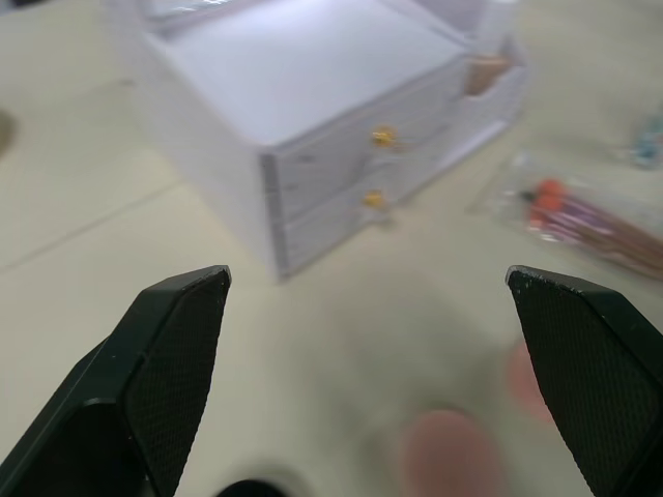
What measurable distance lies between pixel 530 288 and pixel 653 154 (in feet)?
1.250

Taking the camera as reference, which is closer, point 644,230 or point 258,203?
point 258,203

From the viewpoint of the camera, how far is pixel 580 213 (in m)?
0.318

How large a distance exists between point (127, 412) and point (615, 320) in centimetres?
7.6

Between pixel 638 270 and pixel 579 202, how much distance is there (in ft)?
0.223

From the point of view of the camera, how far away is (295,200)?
22.3 centimetres

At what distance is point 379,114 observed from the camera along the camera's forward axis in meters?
0.227

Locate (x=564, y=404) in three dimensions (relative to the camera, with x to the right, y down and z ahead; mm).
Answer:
(44, 30, 76)

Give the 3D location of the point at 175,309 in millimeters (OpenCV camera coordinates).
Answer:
(-26, 11, 69)

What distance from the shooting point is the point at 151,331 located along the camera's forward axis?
6.3 cm

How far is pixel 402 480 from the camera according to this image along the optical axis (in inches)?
8.15

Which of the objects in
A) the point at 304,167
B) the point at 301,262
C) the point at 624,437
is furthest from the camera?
the point at 301,262

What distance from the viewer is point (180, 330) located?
2.76 inches

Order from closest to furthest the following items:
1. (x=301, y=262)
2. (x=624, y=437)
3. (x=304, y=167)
(x=624, y=437) < (x=304, y=167) < (x=301, y=262)

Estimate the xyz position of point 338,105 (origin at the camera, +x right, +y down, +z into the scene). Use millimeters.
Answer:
(4, -75, 218)

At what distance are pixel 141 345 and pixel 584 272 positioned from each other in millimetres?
314

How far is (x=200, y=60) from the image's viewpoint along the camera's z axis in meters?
0.247

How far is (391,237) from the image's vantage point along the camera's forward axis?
31.3 cm

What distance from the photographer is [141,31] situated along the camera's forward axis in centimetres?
22.8

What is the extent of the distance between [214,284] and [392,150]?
19.2 cm

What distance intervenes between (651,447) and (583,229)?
29.6 centimetres

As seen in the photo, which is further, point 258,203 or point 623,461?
point 258,203
